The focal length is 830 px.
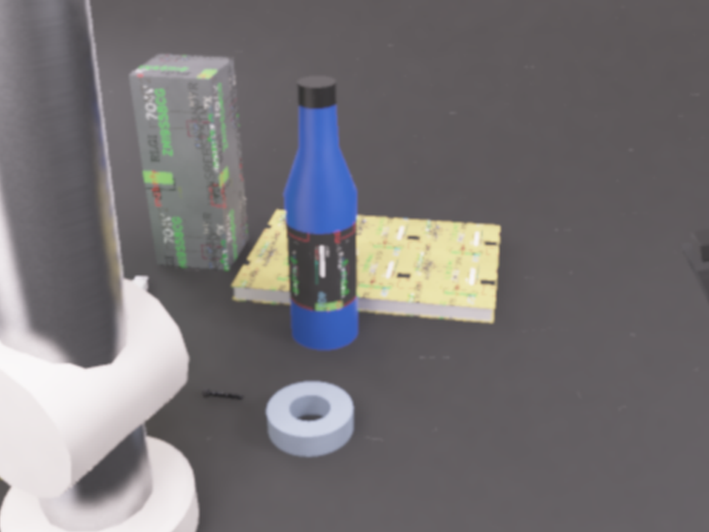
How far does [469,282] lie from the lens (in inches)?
31.41

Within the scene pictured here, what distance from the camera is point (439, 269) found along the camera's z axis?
2.688 ft

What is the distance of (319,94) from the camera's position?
632 mm

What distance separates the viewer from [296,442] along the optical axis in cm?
60.6

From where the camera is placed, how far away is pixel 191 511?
1.750 feet

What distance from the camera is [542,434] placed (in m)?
0.629

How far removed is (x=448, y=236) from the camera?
88.3 centimetres

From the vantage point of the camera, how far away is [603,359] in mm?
713
